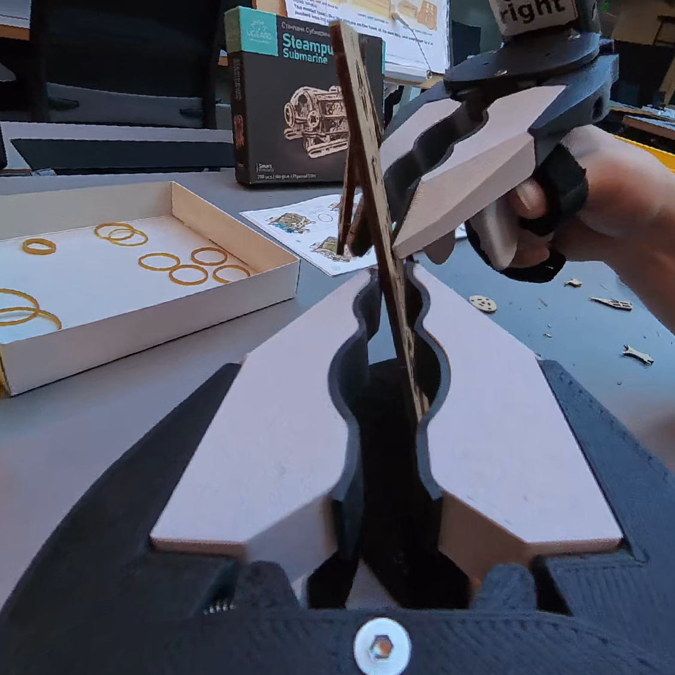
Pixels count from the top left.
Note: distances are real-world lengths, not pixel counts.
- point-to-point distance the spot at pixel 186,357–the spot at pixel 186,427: 22 cm
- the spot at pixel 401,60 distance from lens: 66 cm
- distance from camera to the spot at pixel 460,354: 10 cm
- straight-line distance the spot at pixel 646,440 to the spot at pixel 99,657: 33 cm
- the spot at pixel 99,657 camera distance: 6 cm
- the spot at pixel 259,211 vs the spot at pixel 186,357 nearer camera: The spot at pixel 186,357
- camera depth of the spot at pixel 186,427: 9 cm
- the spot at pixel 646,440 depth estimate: 30 cm
